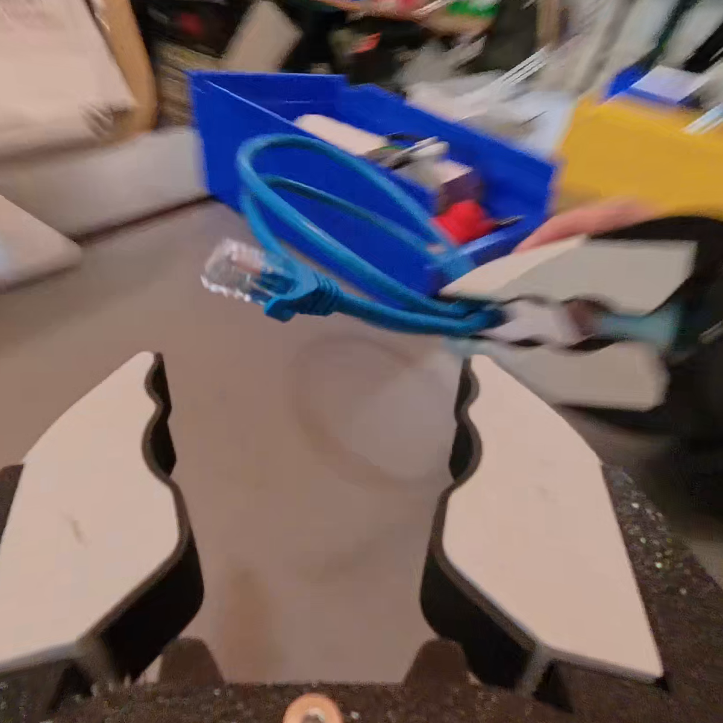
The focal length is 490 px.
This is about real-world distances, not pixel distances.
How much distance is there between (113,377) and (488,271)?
15.7 centimetres

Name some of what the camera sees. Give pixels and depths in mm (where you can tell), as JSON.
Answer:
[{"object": "blue bin", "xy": [329, 211]}, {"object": "yellow bin", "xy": [664, 165], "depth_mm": 684}]

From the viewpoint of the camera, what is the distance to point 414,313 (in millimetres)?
178

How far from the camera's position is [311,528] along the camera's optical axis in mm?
228

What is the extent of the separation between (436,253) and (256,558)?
0.575 feet

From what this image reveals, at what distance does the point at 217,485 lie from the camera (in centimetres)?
23.4

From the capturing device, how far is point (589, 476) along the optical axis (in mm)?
88

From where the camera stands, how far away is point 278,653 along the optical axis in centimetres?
18.1

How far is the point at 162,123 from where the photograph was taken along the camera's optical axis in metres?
2.866

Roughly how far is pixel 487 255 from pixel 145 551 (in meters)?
0.401

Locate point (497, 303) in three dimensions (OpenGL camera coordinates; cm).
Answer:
(5.5, 2.3, -20.9)

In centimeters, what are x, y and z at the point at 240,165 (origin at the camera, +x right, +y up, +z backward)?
(-5.2, 8.1, -20.8)

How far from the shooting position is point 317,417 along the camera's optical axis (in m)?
0.288

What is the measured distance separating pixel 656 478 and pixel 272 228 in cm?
34.0

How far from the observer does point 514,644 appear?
0.204ft
